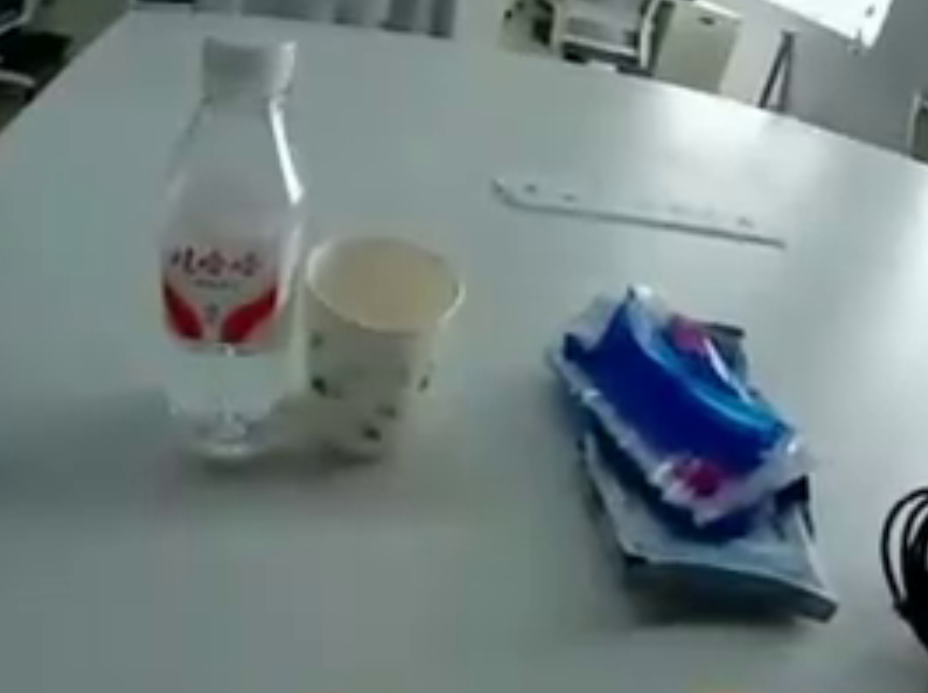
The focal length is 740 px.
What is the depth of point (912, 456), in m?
0.453
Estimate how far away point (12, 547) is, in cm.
22.7
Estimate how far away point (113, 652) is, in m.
0.213
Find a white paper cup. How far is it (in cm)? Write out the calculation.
Location: (383, 299)
Edges: (383, 239), (383, 453)
Size in pixels = 453 − 239 = 214 px
Physical size ≈ 9.5 cm
Distance = focal length × physical size ÷ size in pixels = 740 × 9.5 ÷ 214 = 32.9 cm
